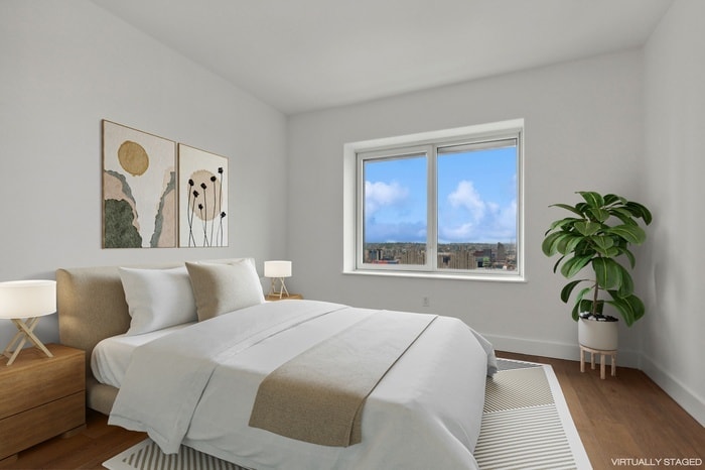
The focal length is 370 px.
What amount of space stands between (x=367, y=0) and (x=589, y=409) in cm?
314

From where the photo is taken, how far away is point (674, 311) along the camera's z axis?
264 centimetres

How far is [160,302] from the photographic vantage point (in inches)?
98.1

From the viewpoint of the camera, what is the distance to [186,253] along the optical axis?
3.34 m

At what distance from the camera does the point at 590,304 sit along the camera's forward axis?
3107mm

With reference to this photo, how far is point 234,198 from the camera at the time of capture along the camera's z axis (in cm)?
389

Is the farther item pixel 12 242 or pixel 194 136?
pixel 194 136

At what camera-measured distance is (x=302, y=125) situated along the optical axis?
4.73 m

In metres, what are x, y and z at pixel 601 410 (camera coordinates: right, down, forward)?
(1.62, 1.14, 2.38)

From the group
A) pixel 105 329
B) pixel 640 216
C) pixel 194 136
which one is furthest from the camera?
pixel 194 136

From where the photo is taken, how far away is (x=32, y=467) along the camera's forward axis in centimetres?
178

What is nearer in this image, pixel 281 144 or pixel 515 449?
pixel 515 449

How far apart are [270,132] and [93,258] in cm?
251

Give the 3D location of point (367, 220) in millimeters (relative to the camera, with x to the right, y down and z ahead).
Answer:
(192, -192, 4812)

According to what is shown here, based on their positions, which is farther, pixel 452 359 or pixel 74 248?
pixel 74 248

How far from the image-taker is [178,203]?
10.6 ft

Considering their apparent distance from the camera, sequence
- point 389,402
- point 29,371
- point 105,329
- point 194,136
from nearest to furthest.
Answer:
1. point 389,402
2. point 29,371
3. point 105,329
4. point 194,136

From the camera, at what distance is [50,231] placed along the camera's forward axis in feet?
7.75

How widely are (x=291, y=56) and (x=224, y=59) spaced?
626 mm

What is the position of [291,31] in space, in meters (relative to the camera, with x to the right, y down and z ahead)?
(-0.49, -1.62, 2.94)

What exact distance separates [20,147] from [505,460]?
325cm

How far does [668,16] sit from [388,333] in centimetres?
309

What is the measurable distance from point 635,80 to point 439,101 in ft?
5.63
